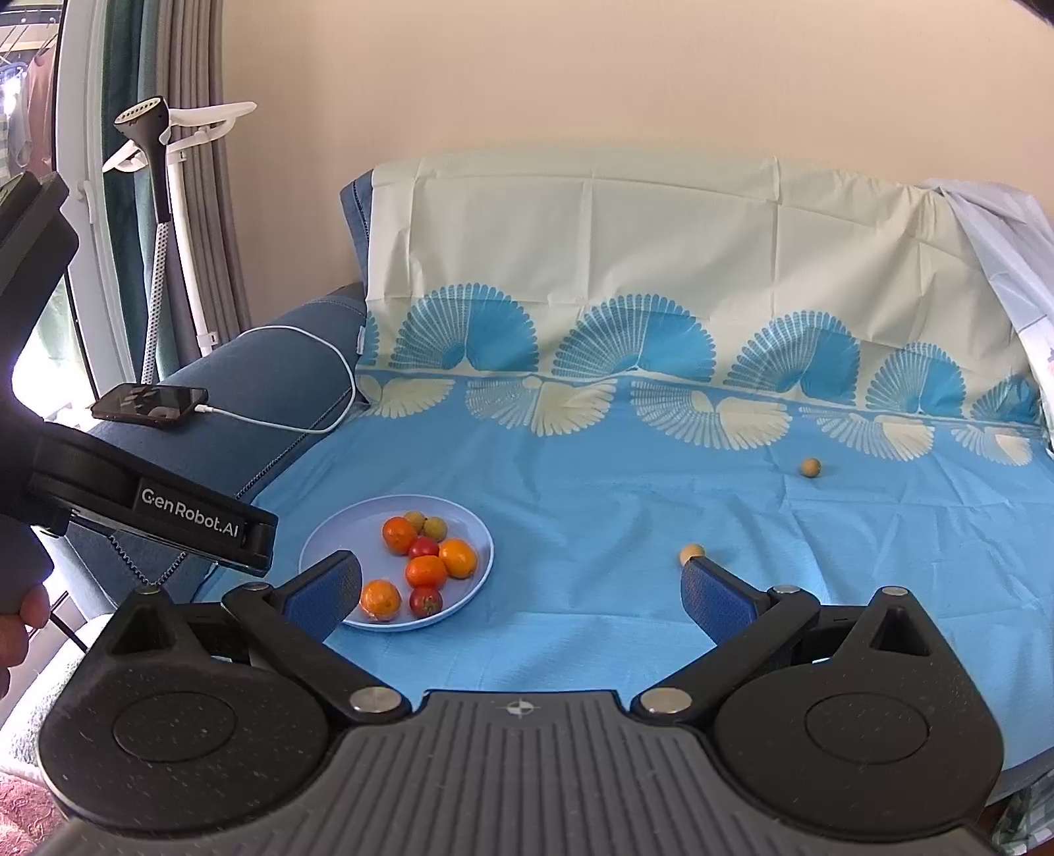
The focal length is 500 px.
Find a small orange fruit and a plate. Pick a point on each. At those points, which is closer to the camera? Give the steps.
Small orange fruit: at (459, 557), depth ≈ 46.5 cm
Plate: at (353, 530), depth ≈ 52.1 cm
Comparison: 46.5 < 52.1
Answer: small orange fruit
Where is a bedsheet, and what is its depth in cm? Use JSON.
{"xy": [609, 355], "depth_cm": 80.7}
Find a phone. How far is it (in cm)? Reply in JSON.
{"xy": [155, 405], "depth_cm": 45.3}
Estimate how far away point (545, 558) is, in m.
0.50
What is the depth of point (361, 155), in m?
0.90
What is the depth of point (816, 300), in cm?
69.0
